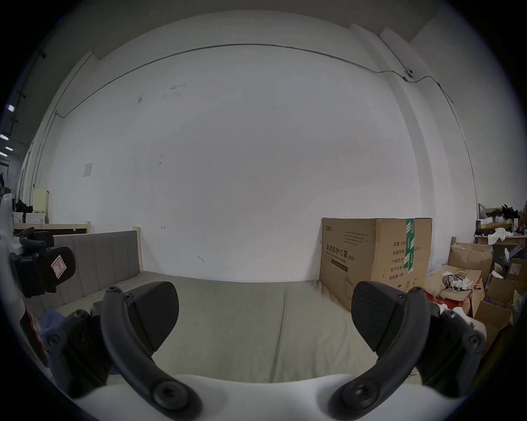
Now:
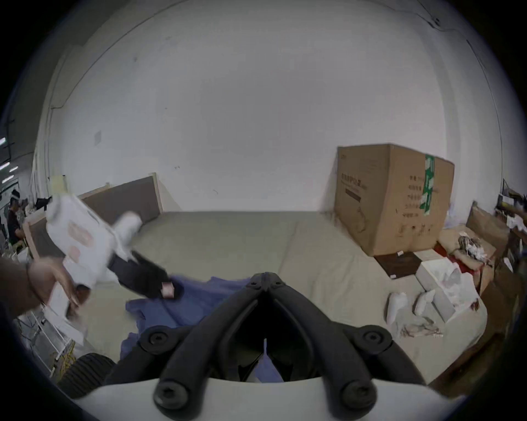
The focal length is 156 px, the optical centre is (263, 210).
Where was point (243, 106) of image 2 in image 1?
[235, 176]
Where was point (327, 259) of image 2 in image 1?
[322, 329]
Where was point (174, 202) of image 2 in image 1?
[155, 263]
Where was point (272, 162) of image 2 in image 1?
[259, 235]
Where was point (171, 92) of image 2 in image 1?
[167, 147]
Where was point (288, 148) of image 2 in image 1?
[276, 221]
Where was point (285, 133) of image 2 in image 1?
[273, 206]
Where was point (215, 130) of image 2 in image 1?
[206, 197]
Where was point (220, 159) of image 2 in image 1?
[208, 227]
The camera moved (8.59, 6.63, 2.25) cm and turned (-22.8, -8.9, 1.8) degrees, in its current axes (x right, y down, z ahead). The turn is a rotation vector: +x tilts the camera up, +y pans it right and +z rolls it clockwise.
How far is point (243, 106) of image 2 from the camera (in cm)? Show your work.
Match in image 1: (235, 176)
Lens distortion: too large to triangulate
Depth ~ 94.5 cm
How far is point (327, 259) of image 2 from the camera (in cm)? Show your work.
Match in image 1: (322, 329)
Lens distortion: too large to triangulate
Depth ~ 59.5 cm
